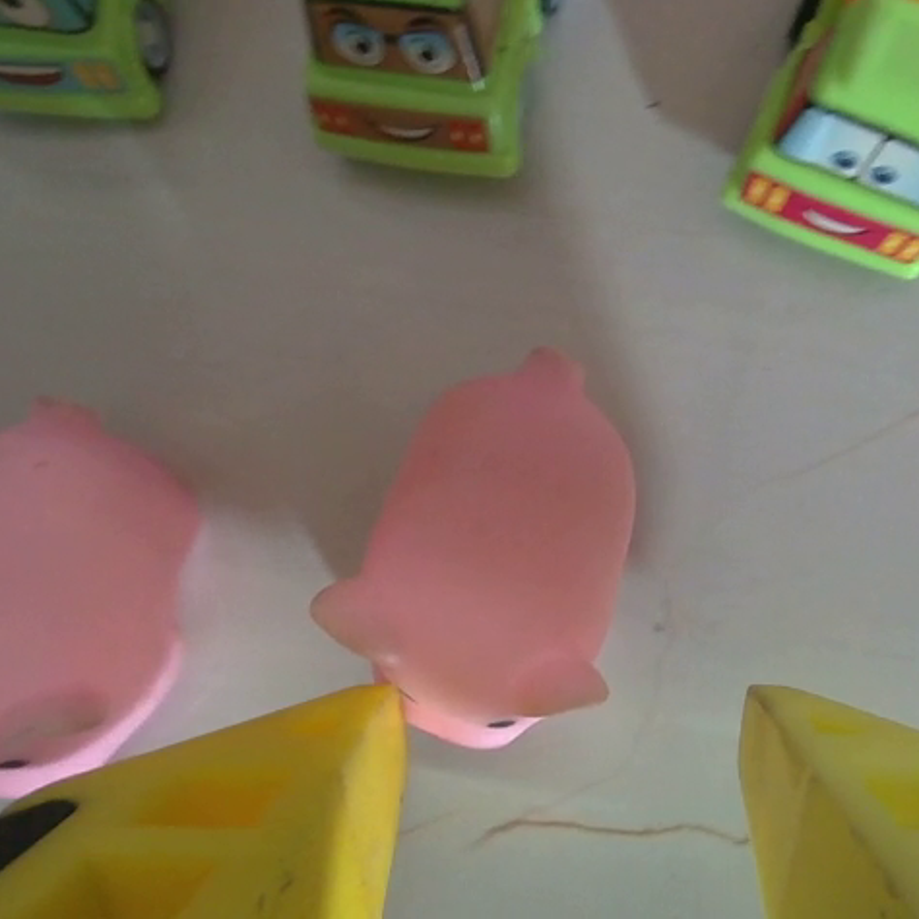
Which way is the little rounded pink plastic pig located at (x=72, y=530) from the gripper, left or right? Reply in plain English.

In this image, the little rounded pink plastic pig located at (x=72, y=530) sits on the gripper's left.

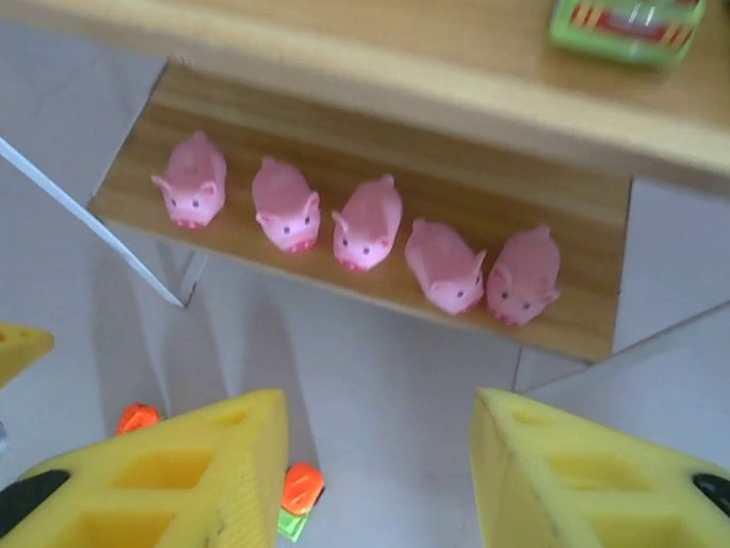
Which way is the orange-topped car located at (x=304, y=483) from the gripper, left or right? Reply in plain English.

In this image, the orange-topped car located at (x=304, y=483) sits on the gripper's left.

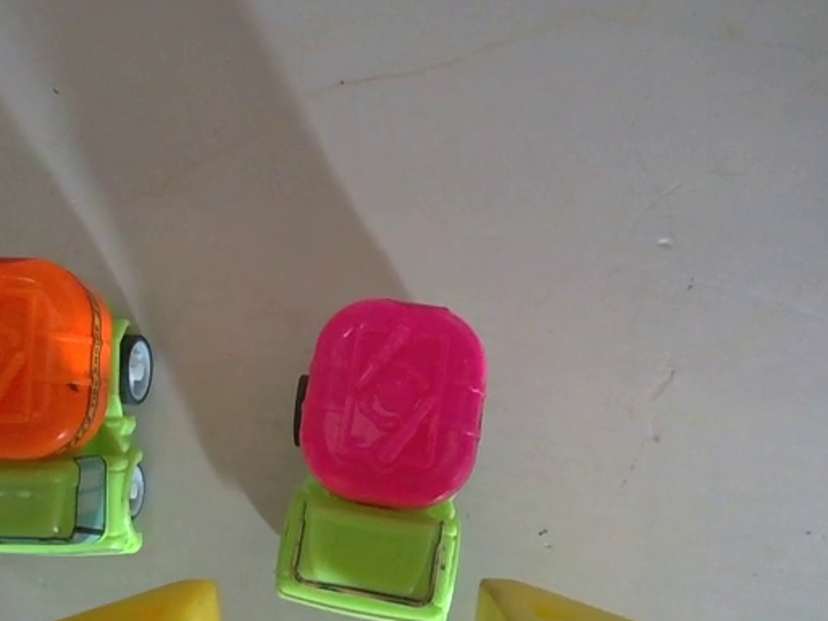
Which way is the small wheel located at (x=138, y=355) from the gripper, left or right? Reply in plain English.

In this image, the small wheel located at (x=138, y=355) sits on the gripper's left.

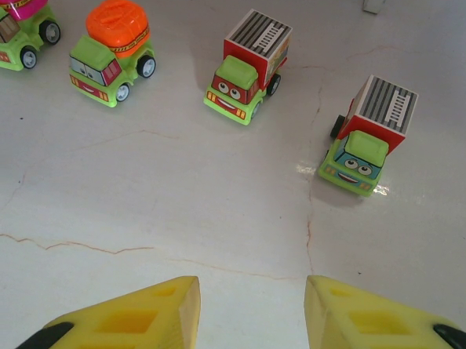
Which way is the orange-topped car located at (x=108, y=59) from the gripper, left or right? Reply in plain English.

In this image, the orange-topped car located at (x=108, y=59) sits on the gripper's left.

